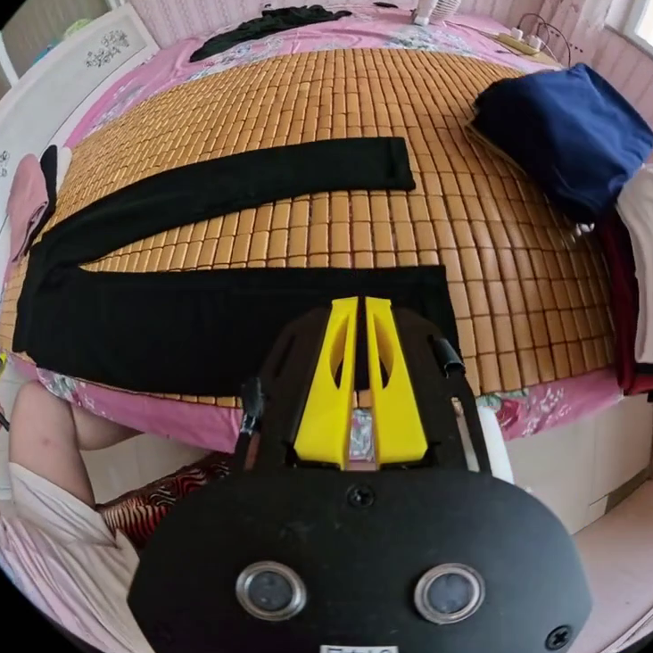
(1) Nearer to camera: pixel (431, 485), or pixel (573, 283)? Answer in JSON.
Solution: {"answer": "pixel (431, 485)"}
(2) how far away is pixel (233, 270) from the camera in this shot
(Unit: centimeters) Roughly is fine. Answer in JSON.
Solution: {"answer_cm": 32}
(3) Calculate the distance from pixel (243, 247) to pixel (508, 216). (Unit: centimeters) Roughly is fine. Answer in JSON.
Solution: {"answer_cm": 39}
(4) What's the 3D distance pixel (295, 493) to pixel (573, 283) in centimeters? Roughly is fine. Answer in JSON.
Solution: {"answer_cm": 42}
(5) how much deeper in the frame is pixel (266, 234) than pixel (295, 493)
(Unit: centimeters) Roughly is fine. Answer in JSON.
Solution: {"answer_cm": 28}
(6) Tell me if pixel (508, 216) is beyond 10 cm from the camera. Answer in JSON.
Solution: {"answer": true}
